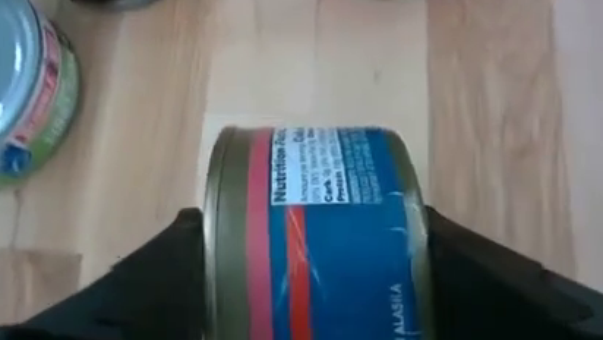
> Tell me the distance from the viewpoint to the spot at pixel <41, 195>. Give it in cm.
Around 19.0 centimeters.
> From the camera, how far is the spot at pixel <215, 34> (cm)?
Around 19.8 centimeters.
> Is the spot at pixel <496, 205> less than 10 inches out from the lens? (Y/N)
Y.
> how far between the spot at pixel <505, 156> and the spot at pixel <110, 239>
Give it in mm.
Around 152 millimeters.
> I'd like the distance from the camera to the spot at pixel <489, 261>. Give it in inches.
Around 3.1 inches.
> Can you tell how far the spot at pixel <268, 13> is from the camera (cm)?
Around 19.7 centimeters.
